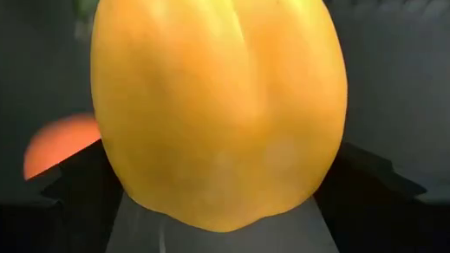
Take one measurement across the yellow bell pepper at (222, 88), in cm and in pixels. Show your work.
Actual size: about 6.7 cm
Opposite edges: (92, 99), (346, 78)
Size in pixels = sqrt((346 - 92)^2 + (99 - 78)^2) = 255 px
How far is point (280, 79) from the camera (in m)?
0.069
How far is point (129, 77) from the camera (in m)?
0.069
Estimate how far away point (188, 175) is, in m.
0.074
